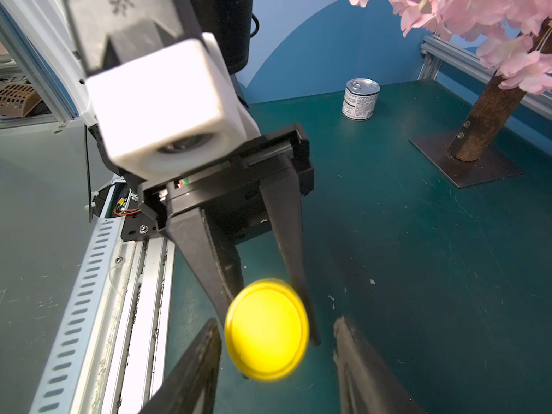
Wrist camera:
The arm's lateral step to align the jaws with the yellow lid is 0.3 centimetres left.
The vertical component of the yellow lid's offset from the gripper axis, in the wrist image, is 0.8 centimetres up.
